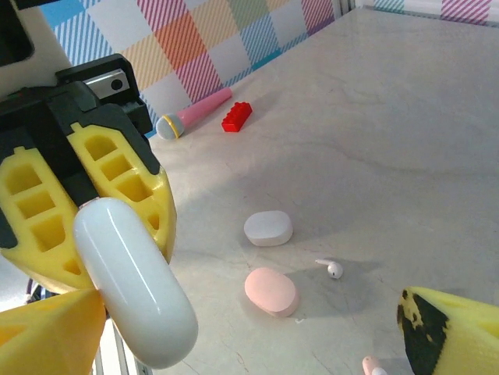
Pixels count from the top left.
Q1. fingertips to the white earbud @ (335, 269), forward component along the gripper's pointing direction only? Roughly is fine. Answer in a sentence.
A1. Along the tool axis, the white earbud @ (335, 269) sits beyond the tool tip by 0.18 m.

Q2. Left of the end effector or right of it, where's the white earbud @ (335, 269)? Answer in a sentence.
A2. With the gripper as reference, the white earbud @ (335, 269) sits to the right.

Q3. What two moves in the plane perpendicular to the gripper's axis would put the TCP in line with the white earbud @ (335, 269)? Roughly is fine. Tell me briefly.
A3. Go 0.09 m to the right and 0.15 m down.

